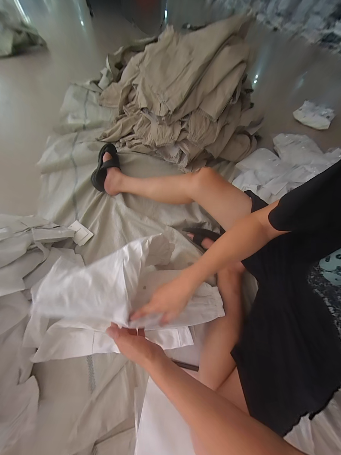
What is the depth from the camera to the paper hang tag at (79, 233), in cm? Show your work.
Opposite edges: (69, 226), (87, 241)
Physical size across the view ≈ 10.5 cm
Size in the image = √((87 - 69)² + (241 - 226)²) = 23 px
Focal length ≈ 150 px
Depth = focal length × physical size / size in the image = 150 × 10.5 / 23 = 68.5 cm
